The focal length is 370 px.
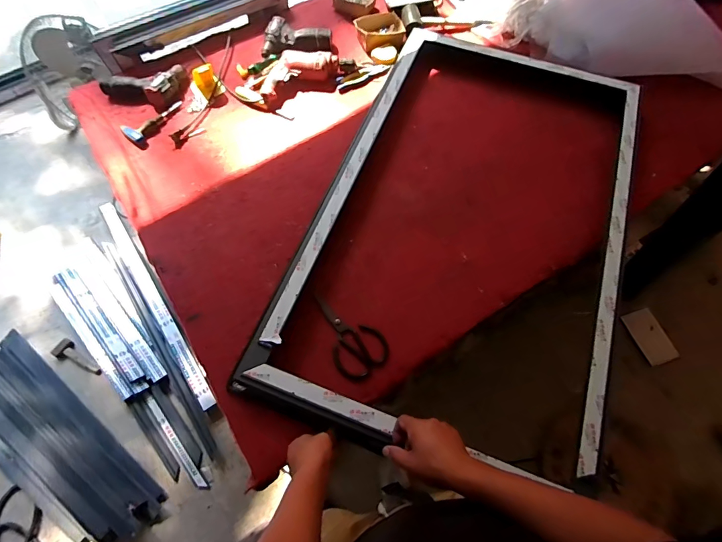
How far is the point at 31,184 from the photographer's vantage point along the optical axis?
6.592ft

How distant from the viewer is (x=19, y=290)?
176.9 centimetres

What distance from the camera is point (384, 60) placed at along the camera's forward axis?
1195mm

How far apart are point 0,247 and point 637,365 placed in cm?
308.7

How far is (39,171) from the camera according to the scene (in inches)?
80.72

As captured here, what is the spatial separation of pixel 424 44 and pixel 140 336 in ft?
5.204

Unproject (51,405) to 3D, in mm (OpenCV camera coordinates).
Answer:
(-1243, 541, 1510)

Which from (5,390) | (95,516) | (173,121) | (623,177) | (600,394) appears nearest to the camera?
(600,394)

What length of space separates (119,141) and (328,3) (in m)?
0.851

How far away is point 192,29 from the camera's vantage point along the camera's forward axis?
1.175m

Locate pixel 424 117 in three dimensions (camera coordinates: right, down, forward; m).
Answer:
(0.185, -0.450, 1.098)

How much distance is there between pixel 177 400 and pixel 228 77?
1254mm

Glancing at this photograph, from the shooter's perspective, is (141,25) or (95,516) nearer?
(141,25)

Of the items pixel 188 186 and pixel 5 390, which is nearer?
pixel 188 186

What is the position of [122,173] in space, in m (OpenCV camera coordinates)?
(-0.642, -0.262, 1.011)

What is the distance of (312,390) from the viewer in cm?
72.6

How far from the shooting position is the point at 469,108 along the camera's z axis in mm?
1137

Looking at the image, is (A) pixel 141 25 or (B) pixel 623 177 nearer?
(B) pixel 623 177

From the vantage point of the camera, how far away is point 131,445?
1504mm

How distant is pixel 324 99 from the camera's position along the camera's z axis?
1139 millimetres

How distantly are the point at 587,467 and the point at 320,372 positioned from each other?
20.78 inches

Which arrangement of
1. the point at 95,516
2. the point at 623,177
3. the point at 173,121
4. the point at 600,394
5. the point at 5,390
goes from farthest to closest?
the point at 5,390 → the point at 95,516 → the point at 173,121 → the point at 623,177 → the point at 600,394

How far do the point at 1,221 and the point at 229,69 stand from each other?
1.629m
